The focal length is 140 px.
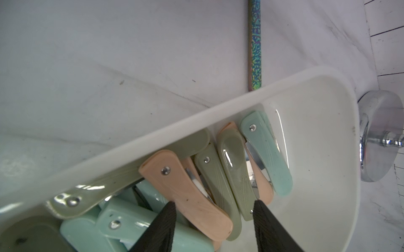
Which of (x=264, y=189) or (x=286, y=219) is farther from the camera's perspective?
(x=286, y=219)

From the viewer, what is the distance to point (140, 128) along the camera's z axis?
105 millimetres

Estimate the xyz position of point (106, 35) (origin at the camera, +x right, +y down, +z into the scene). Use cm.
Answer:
(-6.5, -5.5, 9.0)

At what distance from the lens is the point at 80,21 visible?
0.278 ft

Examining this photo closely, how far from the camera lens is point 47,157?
3.41 inches

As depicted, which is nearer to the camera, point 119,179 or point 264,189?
point 119,179

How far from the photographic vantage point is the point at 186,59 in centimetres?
11.2

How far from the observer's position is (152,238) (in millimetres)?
63

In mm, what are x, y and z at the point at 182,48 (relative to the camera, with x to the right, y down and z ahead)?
(-21, -56, 110)

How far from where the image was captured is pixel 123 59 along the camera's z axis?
9.6cm

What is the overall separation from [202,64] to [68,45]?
0.085 metres

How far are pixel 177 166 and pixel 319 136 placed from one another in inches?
4.92

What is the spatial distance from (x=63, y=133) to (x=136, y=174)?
1.95 inches

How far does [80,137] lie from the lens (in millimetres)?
92

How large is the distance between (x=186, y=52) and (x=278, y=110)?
4.18 inches

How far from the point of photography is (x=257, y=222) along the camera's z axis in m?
0.084

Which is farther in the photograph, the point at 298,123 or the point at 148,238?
the point at 298,123

